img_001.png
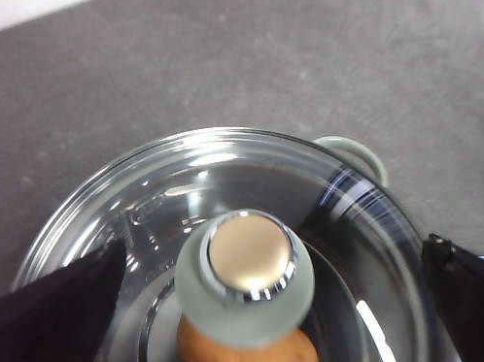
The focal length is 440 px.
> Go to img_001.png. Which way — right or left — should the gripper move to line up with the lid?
Right.
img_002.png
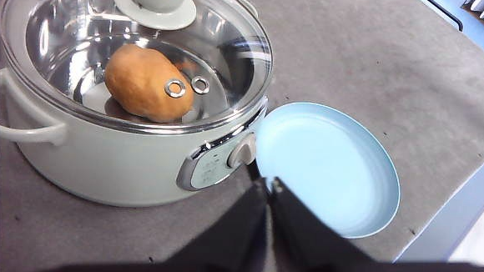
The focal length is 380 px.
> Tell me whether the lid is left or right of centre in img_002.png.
Left.
